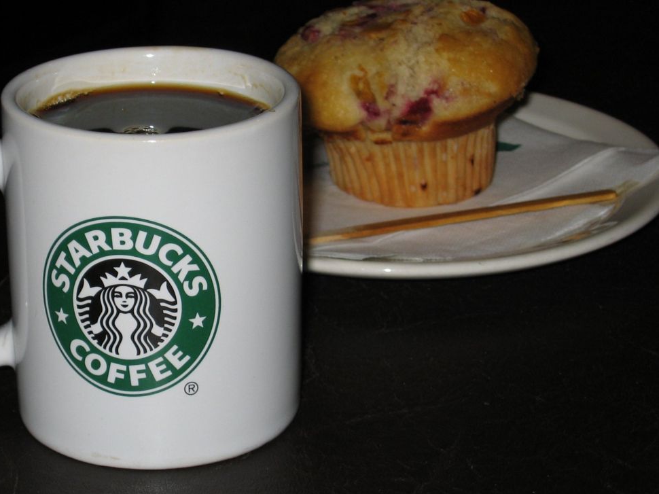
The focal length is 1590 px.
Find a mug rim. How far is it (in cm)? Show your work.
Location: (150, 51)
Edges: (1, 95), (299, 90)
Span in the image = √((299 - 1)² + (95 - 90)²) = 298 px
True span ≈ 7.9 cm
Depth = focal length × true span / span in the image = 1590 × 7.9 / 298 = 42.2 cm
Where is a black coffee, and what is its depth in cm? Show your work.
Location: (151, 109)
Edges: (31, 112), (265, 107)
Span in the image = √((265 - 31)² + (112 - 107)²) = 234 px
True span ≈ 6.4 cm
Depth = focal length × true span / span in the image = 1590 × 6.4 / 234 = 43.5 cm
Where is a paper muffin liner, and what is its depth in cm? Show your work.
Location: (414, 168)
Edges: (330, 170), (493, 166)
Span in the image = √((493 - 330)² + (170 - 166)²) = 163 px
True span ≈ 6.6 cm
Depth = focal length × true span / span in the image = 1590 × 6.6 / 163 = 64.4 cm
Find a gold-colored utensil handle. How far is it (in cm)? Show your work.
Location: (462, 217)
Edges: (310, 238), (617, 192)
Span in the image = √((617 - 310)² + (238 - 192)²) = 310 px
True span ≈ 11.4 cm
Depth = focal length × true span / span in the image = 1590 × 11.4 / 310 = 58.5 cm
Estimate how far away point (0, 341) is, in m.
0.443
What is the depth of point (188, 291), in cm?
40.3
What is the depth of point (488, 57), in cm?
60.4
